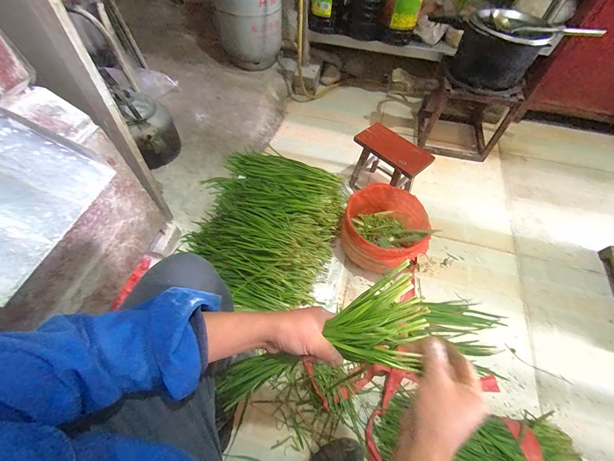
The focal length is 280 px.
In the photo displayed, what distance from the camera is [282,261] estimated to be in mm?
870

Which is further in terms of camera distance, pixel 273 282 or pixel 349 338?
pixel 273 282

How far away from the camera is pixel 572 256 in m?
1.010

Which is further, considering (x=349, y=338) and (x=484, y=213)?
(x=484, y=213)

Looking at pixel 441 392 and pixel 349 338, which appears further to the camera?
pixel 349 338

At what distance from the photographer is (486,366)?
32.97 inches

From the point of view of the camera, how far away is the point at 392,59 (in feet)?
4.946

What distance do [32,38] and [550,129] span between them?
2.043 meters

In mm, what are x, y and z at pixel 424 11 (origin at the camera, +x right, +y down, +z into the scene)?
(562, -1041, 1316)

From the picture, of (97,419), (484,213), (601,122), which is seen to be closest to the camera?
(97,419)

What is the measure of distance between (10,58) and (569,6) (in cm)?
179.6

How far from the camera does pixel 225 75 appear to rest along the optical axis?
150.4 centimetres

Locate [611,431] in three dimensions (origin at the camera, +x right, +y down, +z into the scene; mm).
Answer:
(808, 533, 733)

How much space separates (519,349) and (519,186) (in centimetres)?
75.9

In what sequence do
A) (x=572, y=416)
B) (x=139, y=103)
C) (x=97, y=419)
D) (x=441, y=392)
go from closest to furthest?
1. (x=441, y=392)
2. (x=97, y=419)
3. (x=572, y=416)
4. (x=139, y=103)

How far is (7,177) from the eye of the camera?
1.607ft

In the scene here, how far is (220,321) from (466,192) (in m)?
1.219

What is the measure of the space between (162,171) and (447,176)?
1264 mm

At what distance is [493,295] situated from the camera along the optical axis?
957mm

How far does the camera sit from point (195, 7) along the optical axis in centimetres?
170.3

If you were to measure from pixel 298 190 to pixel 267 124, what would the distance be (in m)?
0.552

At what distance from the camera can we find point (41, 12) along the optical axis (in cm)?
52.6

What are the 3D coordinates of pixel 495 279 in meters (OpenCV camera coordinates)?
(0.680, 0.176, 0.995)
